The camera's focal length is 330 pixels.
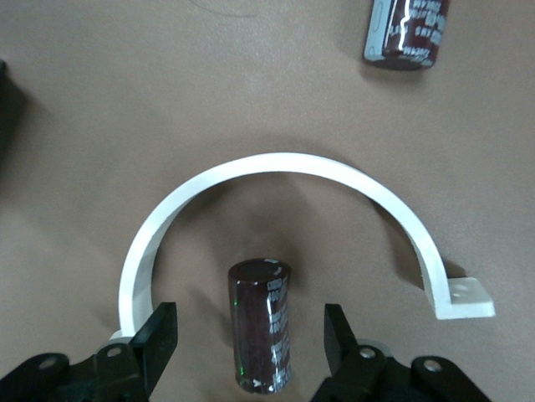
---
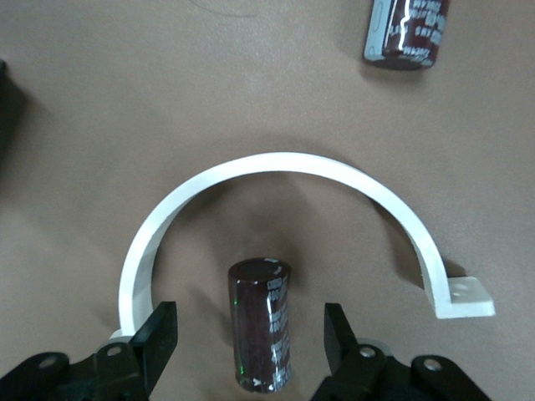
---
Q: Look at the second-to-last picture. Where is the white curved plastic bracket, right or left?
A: right
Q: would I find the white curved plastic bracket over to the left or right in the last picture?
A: right
